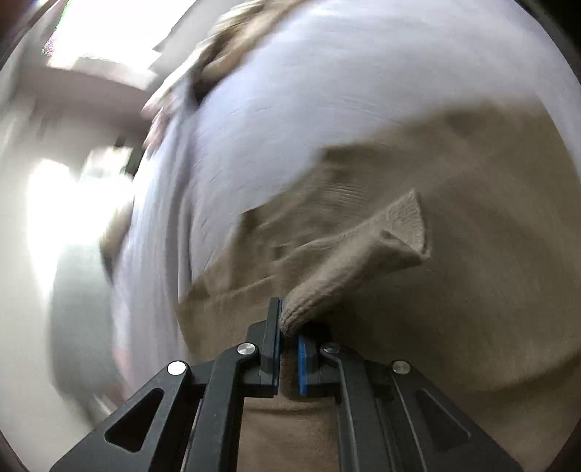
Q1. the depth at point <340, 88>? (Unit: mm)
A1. 201 mm.

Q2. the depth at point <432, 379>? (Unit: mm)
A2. 93 mm.

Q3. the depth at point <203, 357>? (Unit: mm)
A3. 254 mm.

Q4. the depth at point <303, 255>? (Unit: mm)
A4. 184 mm.

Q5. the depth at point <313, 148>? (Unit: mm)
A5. 210 mm.

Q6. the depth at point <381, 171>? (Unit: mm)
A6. 153 mm.

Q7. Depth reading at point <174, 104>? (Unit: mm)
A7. 659 mm.

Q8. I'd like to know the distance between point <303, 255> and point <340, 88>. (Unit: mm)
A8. 180 mm.

